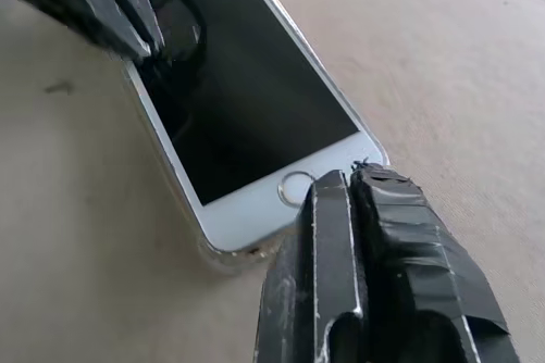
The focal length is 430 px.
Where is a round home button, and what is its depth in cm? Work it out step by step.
Pixel: (293, 188)
Edges: (286, 203), (301, 172)
Apparent span = sqrt((301 - 286)^2 + (203 - 172)^2) = 34 px
Physical span ≈ 1.0 cm
Distance from the camera = focal length * physical span / apparent span = 430 * 1.0 / 34 = 12.6 cm
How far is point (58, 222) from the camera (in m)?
0.121
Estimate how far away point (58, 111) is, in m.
0.136
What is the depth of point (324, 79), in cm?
14.4
